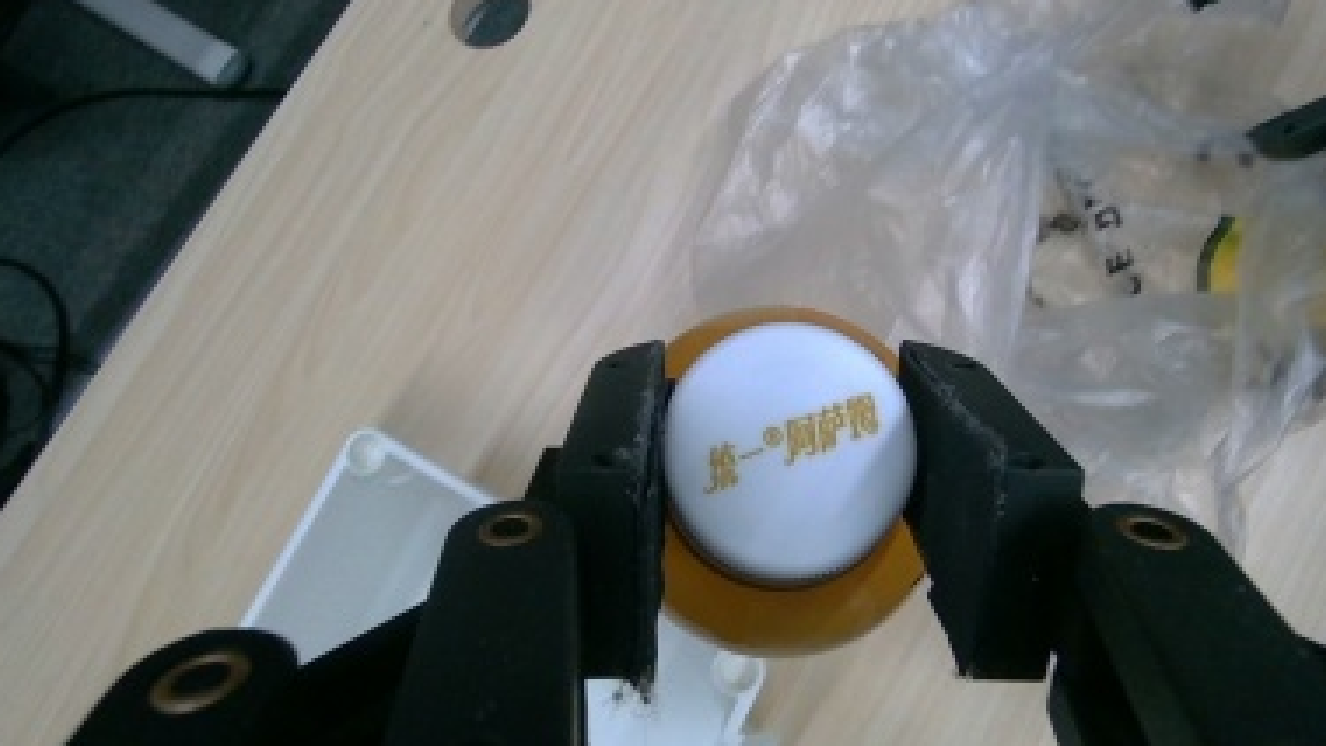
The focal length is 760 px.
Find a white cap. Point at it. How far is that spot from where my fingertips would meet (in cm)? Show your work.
Where the fingertips would meet: pixel (782, 408), depth ≈ 11.4 cm
White cap: pixel (792, 453), depth ≈ 9.1 cm
Forward = object depth − fingertip depth = 9.1 − 11.4 = -2.3 cm
Right of the fingertips ≈ -0.1 cm
Down from the fingertips ≈ 0.4 cm
Total distance = √(forward² + right² + down²) = √((-2.3)² + (-0.1)² + 0.4²) = 2.3 cm
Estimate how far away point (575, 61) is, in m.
0.429
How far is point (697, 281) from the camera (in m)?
0.344
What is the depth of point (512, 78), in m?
0.432
